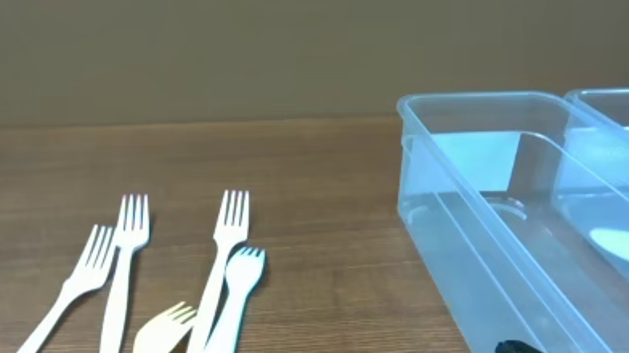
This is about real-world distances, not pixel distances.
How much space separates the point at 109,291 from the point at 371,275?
18.7 cm

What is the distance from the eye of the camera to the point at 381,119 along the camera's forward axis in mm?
632

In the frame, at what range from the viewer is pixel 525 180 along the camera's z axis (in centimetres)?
46.7

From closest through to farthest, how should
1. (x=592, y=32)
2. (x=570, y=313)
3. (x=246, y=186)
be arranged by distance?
(x=570, y=313)
(x=246, y=186)
(x=592, y=32)

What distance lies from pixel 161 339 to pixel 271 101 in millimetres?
357

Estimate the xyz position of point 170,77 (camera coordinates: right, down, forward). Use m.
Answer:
(-0.164, -0.113, 0.579)

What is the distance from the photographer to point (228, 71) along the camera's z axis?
586 mm

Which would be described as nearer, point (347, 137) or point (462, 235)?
point (462, 235)

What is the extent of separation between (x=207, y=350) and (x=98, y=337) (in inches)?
2.85

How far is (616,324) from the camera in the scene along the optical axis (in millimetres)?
356

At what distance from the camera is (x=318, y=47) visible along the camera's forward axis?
1.936 feet

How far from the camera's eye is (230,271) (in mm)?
373

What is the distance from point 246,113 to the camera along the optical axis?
0.616 metres

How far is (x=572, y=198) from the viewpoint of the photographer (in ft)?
1.457

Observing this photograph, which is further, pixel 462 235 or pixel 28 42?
pixel 28 42

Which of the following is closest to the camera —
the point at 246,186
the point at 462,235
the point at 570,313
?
the point at 570,313

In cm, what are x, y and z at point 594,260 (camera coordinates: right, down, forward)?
(20.5, 6.2, 41.1)

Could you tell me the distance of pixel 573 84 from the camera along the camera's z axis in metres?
0.667

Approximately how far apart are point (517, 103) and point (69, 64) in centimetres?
45.1

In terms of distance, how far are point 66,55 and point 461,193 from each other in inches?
17.71

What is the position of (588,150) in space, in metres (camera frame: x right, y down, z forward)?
(0.201, -0.020, 0.415)

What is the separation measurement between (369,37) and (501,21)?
14.8cm

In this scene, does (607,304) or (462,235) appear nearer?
(462,235)
